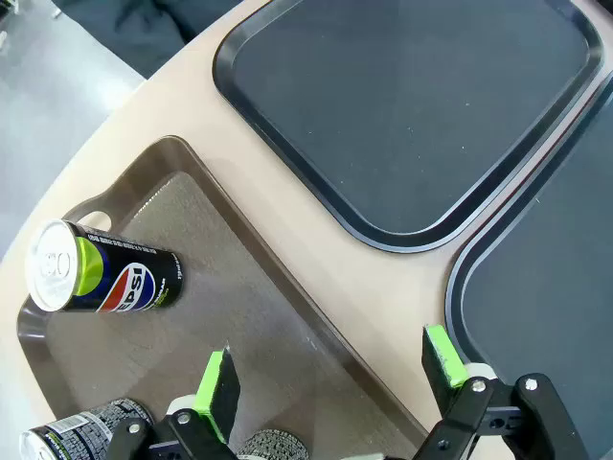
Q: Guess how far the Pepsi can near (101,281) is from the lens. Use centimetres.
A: About 17 centimetres.
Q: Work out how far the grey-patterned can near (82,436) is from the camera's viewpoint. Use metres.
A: The depth is 0.17 metres.
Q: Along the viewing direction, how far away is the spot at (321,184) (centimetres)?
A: It's roughly 25 centimetres from the lens.
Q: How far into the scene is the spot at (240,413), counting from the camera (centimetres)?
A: Around 24 centimetres.
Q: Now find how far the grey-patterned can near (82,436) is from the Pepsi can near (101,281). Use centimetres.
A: Around 12 centimetres, point to point.
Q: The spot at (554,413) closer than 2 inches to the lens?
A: No
